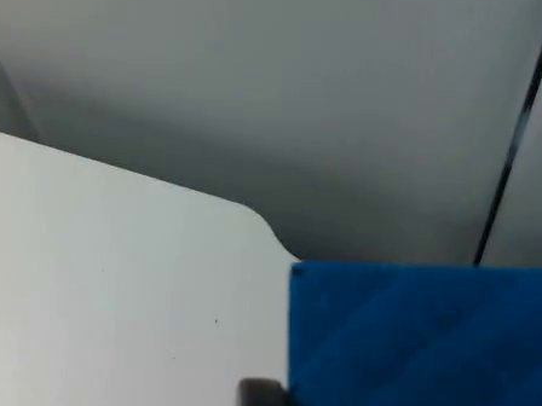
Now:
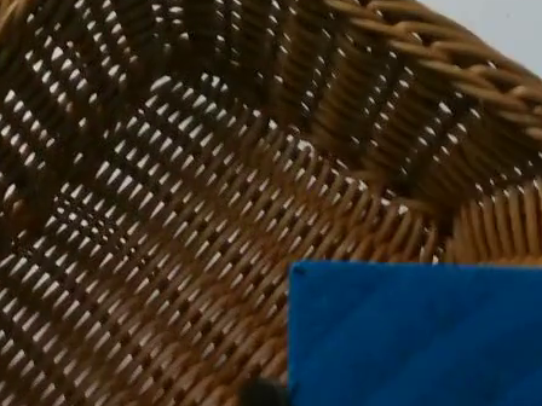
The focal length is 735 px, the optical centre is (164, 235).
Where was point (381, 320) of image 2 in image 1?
moved
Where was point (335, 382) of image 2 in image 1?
moved
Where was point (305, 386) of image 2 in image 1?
on the gripper
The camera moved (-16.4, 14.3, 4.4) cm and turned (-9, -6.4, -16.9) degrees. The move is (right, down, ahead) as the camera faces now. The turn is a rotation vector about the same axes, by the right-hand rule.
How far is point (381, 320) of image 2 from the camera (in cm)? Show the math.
Same point in image 1: it moved, so can't triangulate
Estimated depth ≈ 12.0 cm
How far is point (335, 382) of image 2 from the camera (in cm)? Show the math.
Same point in image 1: it moved, so can't triangulate
Estimated depth ≈ 11.9 cm
